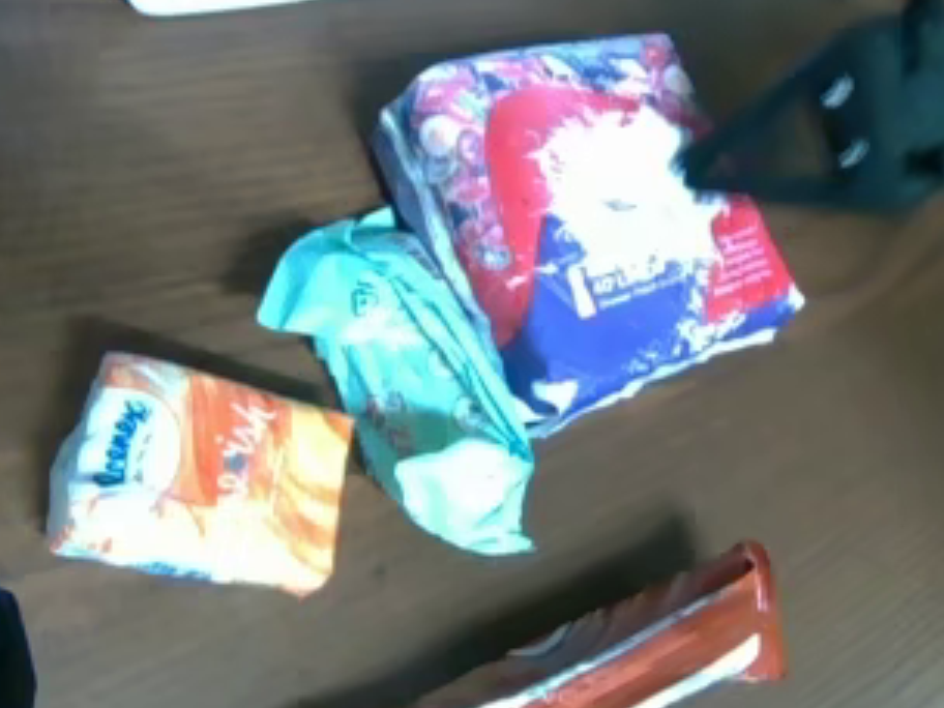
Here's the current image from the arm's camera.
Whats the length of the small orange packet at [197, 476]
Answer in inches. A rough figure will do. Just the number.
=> 3
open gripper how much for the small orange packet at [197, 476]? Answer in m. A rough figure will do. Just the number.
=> 0.05
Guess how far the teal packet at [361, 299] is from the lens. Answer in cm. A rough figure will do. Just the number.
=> 30
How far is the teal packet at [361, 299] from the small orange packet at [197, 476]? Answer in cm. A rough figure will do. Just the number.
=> 7
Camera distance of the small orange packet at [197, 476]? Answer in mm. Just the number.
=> 268
